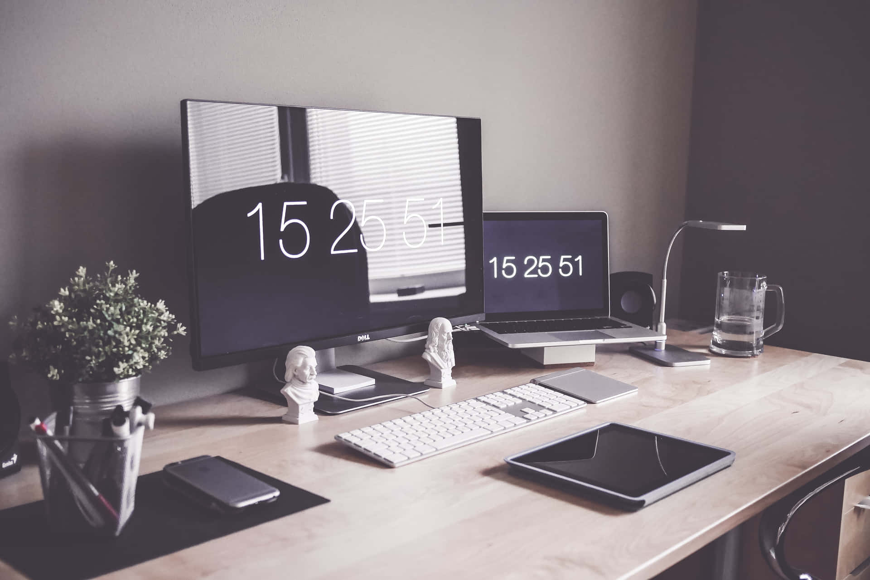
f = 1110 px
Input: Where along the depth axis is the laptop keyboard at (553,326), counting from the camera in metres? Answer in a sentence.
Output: The laptop keyboard at (553,326) sits about 2.07 m away.
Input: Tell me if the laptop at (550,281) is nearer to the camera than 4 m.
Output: Yes
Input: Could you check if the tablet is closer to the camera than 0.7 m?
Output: No
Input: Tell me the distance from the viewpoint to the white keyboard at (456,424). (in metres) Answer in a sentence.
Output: The camera is 1.59 m from the white keyboard at (456,424).
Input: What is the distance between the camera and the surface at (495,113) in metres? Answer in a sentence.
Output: I'd say 2.14 m.
